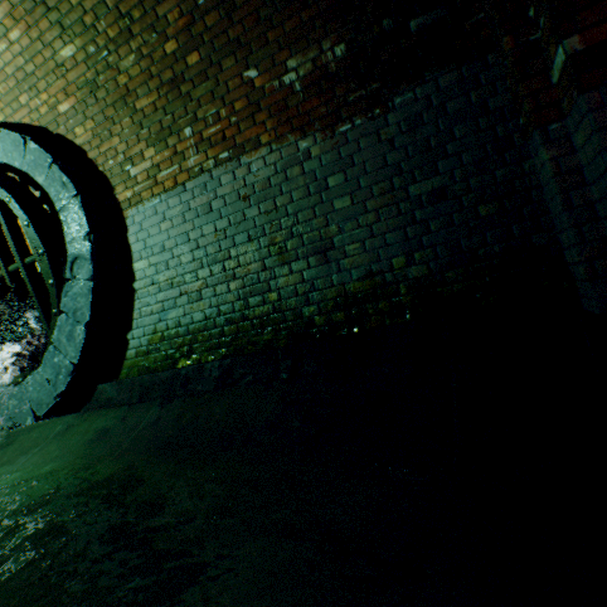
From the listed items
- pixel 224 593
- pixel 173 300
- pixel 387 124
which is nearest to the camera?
pixel 224 593

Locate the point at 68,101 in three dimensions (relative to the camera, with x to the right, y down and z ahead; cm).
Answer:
(-244, -210, 386)

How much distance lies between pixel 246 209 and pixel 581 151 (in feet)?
7.59

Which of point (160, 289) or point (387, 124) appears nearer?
point (387, 124)

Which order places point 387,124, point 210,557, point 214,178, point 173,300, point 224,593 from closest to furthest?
1. point 224,593
2. point 210,557
3. point 387,124
4. point 214,178
5. point 173,300

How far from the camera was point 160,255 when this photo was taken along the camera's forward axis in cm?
380

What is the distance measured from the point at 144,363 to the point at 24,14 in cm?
350

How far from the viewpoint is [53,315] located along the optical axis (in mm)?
4062

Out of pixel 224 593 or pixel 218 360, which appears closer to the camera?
pixel 224 593

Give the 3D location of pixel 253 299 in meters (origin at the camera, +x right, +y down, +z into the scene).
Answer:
(-0.43, -0.05, 3.41)

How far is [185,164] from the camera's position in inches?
141

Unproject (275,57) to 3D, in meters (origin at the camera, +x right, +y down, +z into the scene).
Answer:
(-0.24, -2.01, 3.09)

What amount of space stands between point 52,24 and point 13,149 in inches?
53.2

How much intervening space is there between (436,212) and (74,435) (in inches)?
145

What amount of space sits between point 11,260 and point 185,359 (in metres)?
2.41

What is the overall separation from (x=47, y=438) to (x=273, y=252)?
2913 millimetres

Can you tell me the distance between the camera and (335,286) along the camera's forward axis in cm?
311

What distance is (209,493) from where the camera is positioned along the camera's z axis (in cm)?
215

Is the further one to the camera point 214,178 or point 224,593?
point 214,178

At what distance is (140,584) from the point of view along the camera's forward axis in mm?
1720

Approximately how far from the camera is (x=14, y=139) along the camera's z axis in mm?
3970

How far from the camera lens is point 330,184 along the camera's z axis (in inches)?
120

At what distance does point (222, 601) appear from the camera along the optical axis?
151 cm
